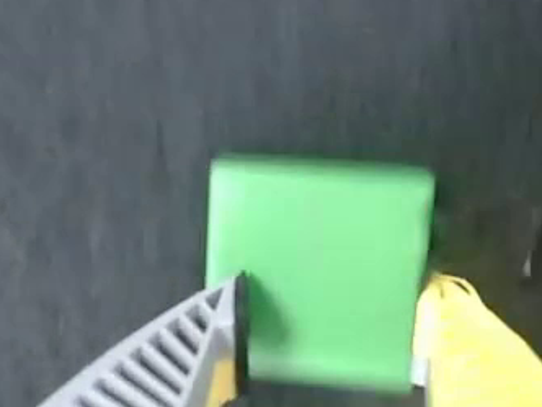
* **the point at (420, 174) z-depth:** 11 cm
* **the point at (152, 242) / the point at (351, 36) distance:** 4 cm
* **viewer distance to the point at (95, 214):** 11 cm
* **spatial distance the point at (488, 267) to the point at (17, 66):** 8 cm
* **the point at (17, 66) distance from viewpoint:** 11 cm
